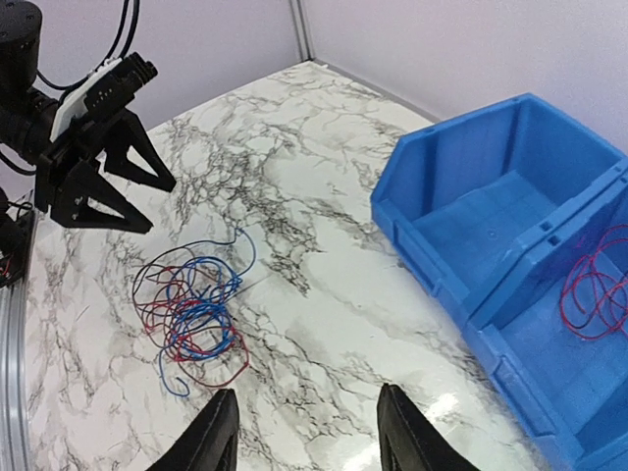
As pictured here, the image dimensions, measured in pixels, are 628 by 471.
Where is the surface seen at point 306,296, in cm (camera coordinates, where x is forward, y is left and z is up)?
(33.4, -0.1, -6.3)

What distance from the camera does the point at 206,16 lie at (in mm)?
626

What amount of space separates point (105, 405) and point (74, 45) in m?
0.679

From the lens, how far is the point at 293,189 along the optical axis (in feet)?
1.452

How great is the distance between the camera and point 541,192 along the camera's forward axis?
0.354 metres

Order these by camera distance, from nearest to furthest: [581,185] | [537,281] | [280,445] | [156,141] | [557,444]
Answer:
[557,444] < [537,281] < [280,445] < [581,185] < [156,141]

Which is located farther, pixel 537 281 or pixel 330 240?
pixel 330 240

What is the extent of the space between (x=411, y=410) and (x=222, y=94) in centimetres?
75.1

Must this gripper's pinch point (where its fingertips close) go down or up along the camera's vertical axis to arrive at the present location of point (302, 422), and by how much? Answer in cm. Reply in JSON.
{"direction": "down", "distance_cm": 10.5}

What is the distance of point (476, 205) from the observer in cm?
36.3

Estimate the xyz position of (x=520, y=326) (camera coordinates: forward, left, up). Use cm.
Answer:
(26.4, -20.0, -8.6)

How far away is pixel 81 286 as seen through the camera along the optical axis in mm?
396

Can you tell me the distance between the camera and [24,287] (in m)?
0.420

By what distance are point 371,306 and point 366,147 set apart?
0.255 metres

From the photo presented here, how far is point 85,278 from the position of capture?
1.328 feet

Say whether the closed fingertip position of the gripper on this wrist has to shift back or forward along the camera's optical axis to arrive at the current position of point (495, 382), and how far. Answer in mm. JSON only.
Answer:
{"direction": "forward", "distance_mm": 126}

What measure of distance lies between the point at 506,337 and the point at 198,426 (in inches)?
11.28

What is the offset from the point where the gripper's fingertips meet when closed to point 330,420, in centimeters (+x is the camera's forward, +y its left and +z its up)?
(15.7, -1.9, -10.2)

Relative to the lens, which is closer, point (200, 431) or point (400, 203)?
point (200, 431)

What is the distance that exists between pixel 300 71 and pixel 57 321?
2.230 ft

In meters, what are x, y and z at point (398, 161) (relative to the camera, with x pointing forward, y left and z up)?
(0.295, -0.084, 0.065)

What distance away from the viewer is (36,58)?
175 millimetres

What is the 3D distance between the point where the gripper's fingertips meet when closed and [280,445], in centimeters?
19.4

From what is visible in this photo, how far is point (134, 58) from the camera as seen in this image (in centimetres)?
18.1

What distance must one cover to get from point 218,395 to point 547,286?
11.86 inches

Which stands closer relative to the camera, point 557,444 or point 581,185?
point 557,444

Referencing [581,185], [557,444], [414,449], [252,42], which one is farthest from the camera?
[252,42]
